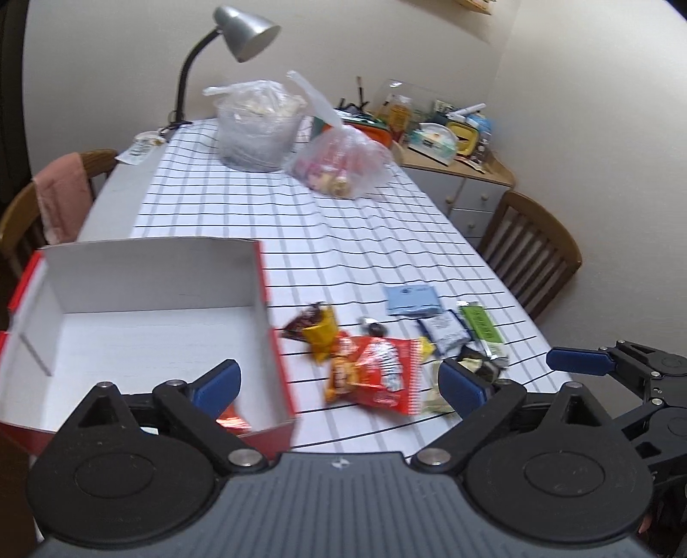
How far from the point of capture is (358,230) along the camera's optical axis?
0.610 m

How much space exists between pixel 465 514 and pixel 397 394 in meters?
0.294

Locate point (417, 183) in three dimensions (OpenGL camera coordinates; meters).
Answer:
(0.254, 0.333, -0.987)

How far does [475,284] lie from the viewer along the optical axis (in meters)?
0.578

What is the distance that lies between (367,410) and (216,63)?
40.71 inches

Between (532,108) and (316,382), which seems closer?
(316,382)

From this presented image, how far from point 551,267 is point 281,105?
41.03 inches

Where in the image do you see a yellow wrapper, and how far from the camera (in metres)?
(322, 335), 0.363 metres

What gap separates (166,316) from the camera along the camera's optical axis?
0.362m

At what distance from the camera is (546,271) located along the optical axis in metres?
1.025

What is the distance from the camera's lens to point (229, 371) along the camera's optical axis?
0.124 metres

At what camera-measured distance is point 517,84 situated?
101.8cm

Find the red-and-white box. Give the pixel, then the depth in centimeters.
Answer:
[262, 274], 31.0 centimeters

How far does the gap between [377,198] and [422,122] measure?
51.8 centimetres

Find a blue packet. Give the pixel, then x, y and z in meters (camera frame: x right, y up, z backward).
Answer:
(411,298), at (0.110, -0.018, -0.481)

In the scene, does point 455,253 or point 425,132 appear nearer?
point 455,253

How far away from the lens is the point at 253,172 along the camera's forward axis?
701mm

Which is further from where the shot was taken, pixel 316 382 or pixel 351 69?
pixel 351 69

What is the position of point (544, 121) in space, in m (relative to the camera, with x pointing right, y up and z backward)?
(0.805, 0.648, -0.951)

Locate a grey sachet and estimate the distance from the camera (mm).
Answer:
(444, 332), 439 mm

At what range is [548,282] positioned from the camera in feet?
3.308
